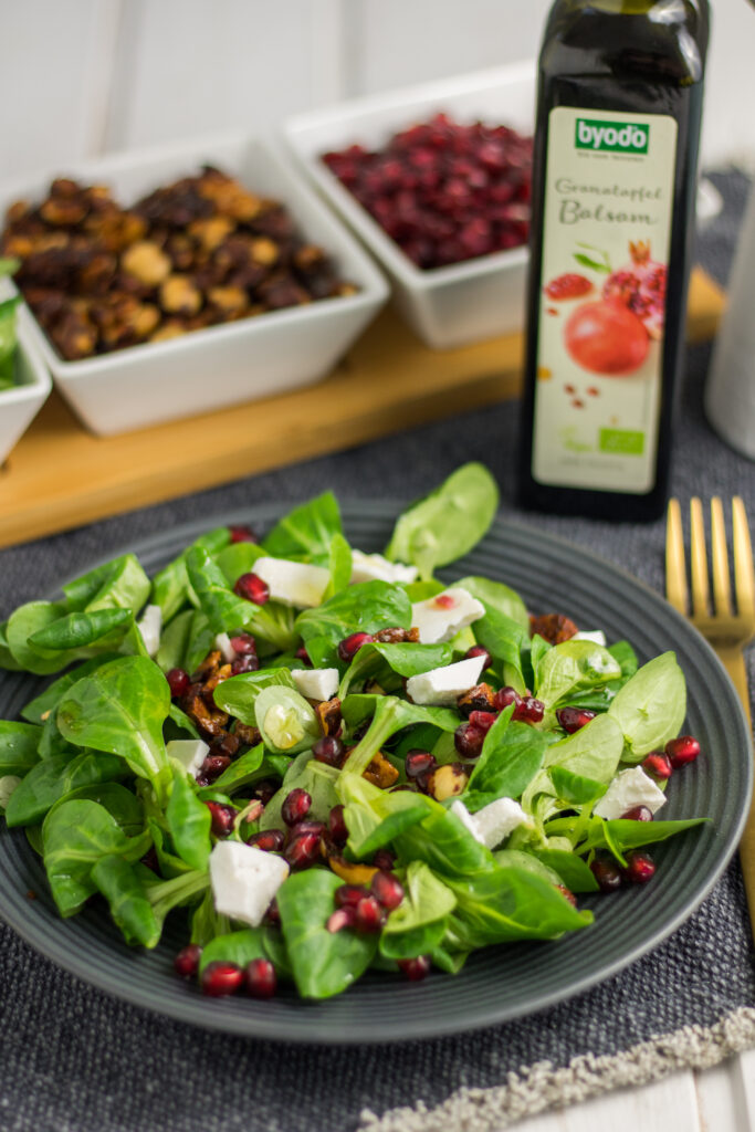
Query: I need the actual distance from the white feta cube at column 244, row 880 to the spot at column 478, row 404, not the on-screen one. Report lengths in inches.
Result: approx. 11.6 in
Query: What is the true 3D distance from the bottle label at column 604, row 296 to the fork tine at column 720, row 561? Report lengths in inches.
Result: approx. 3.8 in
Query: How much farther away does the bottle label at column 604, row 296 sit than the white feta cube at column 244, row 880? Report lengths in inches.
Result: approx. 5.3 in
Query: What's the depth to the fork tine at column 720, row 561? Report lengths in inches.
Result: approx. 25.3 in
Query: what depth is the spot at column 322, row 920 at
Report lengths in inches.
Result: approx. 19.6 in
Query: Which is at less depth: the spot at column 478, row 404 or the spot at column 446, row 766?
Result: the spot at column 446, row 766
